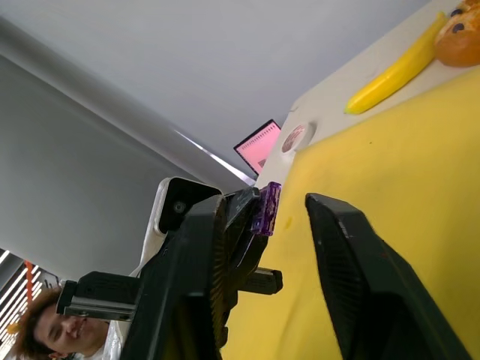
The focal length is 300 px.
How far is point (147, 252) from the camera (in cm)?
18.6
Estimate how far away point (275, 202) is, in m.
0.114
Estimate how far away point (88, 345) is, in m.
0.918
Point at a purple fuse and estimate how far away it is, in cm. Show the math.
Pixel: (265, 208)
Endpoints: (260, 236), (271, 181)
Apparent size = √((271 − 260)² + (236 − 181)²) = 56 px
Physical size ≈ 2.1 cm
Depth = focal length × physical size / apparent size = 300 × 2.1 / 56 = 11.2 cm
